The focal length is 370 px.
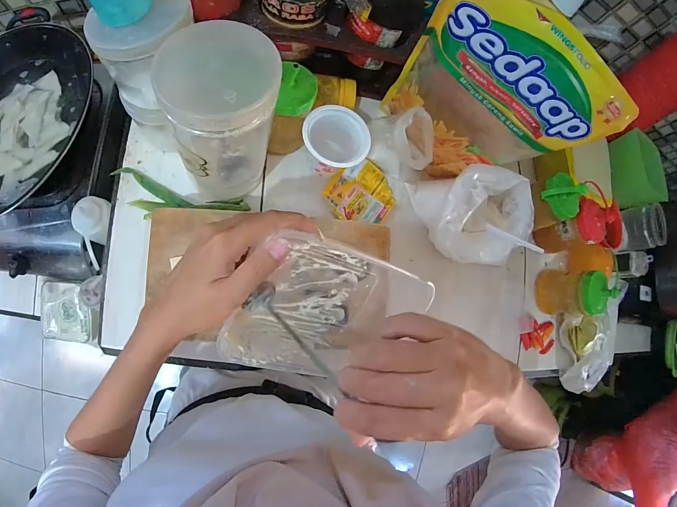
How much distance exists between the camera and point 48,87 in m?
0.397

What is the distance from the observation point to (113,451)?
264 mm

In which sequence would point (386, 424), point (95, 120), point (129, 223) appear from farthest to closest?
1. point (95, 120)
2. point (129, 223)
3. point (386, 424)

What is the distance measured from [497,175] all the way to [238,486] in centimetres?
38.5

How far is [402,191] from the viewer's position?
471 millimetres

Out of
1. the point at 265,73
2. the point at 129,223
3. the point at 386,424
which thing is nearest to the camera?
the point at 386,424

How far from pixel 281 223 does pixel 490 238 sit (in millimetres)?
259

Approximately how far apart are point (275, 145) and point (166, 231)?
16.1cm

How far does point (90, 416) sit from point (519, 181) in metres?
0.504

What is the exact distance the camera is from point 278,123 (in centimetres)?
38.7

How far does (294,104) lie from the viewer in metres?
0.331

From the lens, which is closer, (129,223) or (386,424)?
(386,424)

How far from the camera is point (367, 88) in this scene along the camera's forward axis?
498mm

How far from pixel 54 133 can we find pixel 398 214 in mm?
496

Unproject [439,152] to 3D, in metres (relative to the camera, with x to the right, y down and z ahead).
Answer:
(0.125, -0.119, 0.415)

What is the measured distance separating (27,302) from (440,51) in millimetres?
748

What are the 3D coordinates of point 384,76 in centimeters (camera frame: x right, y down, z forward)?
(8.0, -25.3, 48.3)

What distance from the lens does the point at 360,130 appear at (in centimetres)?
38.0

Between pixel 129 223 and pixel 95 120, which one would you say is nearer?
pixel 129 223

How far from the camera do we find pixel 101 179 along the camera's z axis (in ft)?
1.586

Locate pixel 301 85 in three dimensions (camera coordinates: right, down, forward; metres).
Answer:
(-0.027, -0.165, 0.331)

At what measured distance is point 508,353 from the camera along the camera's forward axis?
495 millimetres
